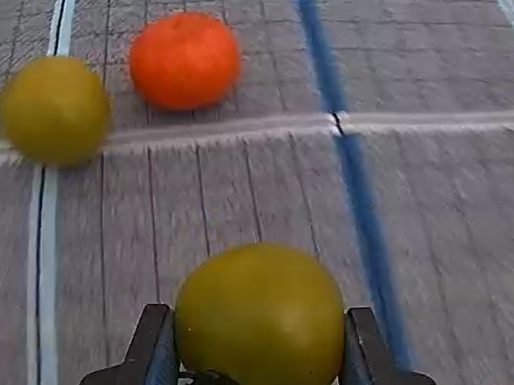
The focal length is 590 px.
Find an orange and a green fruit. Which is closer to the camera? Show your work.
Orange: at (183, 60), depth ~ 18.8 cm
Green fruit: at (260, 323), depth ~ 10.4 cm
Depths: 10.4 < 18.8
Answer: green fruit
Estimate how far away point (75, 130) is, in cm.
17.3
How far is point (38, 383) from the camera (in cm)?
14.9
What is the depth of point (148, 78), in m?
0.190
